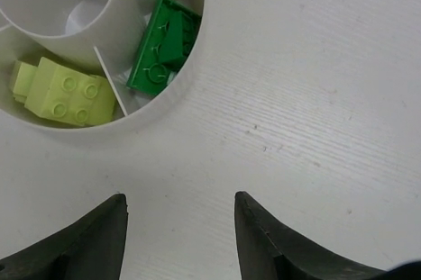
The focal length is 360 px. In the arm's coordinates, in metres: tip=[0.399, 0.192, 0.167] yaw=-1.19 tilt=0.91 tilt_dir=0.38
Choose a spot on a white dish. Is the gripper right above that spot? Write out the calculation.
White dish: at (128, 120)
Where the gripper would land: (189, 185)
Error right in the image ≈ -0.029 m
Error up in the image ≈ 0.040 m
Image right, in the arm's axes = (cos(yaw), sin(yaw)) = (cos(-1.19), sin(-1.19)) = (0.372, -0.928)
Image up, in the arm's axes = (-sin(yaw), cos(yaw)) = (0.928, 0.372)
Move = error right × image right + error up × image up = -0.029 × (0.372, -0.928) + 0.040 × (0.928, 0.372) = (0.026, 0.042) m
New position = tip + move = (0.399, 0.192) + (0.026, 0.042) = (0.425, 0.234) m
Distance to move = √(0.026² + 0.042²) = 0.049 m
Lined up (within 0.02 m)? 0.049 ≥ 0.02, so no
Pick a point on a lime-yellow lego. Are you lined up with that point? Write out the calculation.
Lime-yellow lego: at (65, 91)
Where the gripper would land: (189, 185)
Error right in the image ≈ -0.067 m
Error up in the image ≈ 0.059 m
Image right, in the arm's axes = (cos(yaw), sin(yaw)) = (cos(-1.19), sin(-1.19)) = (0.372, -0.928)
Image up, in the arm's axes = (-sin(yaw), cos(yaw)) = (0.928, 0.372)
Move = error right × image right + error up × image up = -0.067 × (0.372, -0.928) + 0.059 × (0.928, 0.372) = (0.030, 0.084) m
New position = tip + move = (0.399, 0.192) + (0.030, 0.084) = (0.429, 0.276) m
Distance to move = √(0.030² + 0.084²) = 0.089 m
Lined up (within 0.02 m)? 0.089 ≥ 0.02, so no
